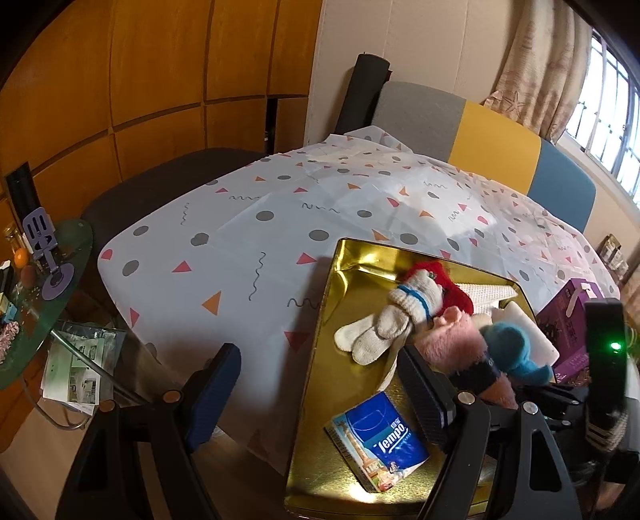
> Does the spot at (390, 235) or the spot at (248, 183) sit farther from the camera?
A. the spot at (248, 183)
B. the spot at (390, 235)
A
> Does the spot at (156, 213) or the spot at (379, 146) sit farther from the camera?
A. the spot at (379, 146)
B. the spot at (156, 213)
A
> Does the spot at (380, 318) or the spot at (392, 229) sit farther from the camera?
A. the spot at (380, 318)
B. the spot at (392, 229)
B
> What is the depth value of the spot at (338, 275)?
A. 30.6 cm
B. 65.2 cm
A
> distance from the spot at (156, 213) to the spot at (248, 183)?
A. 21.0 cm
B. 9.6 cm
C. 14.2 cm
A
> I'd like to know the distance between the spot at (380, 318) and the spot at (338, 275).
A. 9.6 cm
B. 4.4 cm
A
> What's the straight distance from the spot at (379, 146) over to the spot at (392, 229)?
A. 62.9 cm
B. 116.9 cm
A
